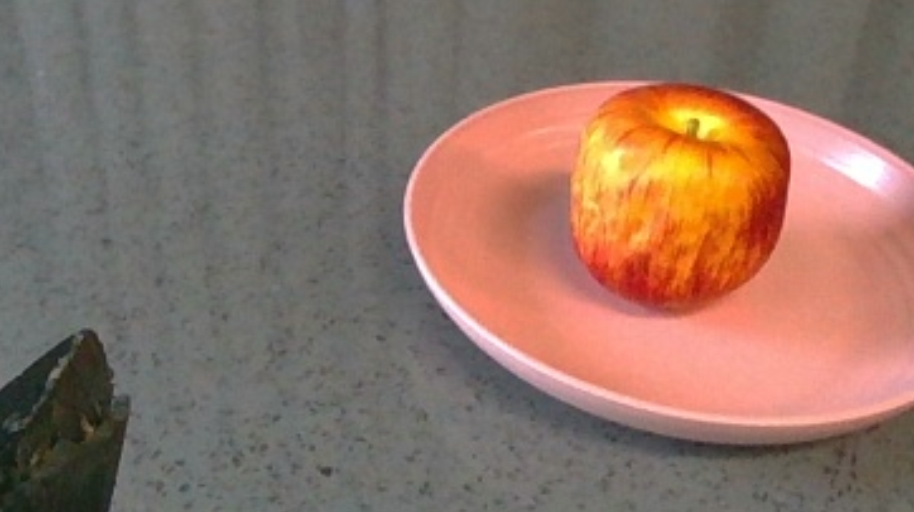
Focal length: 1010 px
| the apple @ <677, 192> camera range | 11.8 inches |
| the apple @ <677, 192> width, estimated | 2.6 inches |
| est. distance the apple @ <677, 192> to the plate @ <867, 336> | 3.4 inches |
| the plate @ <867, 336> distance from viewpoint | 12.8 inches |
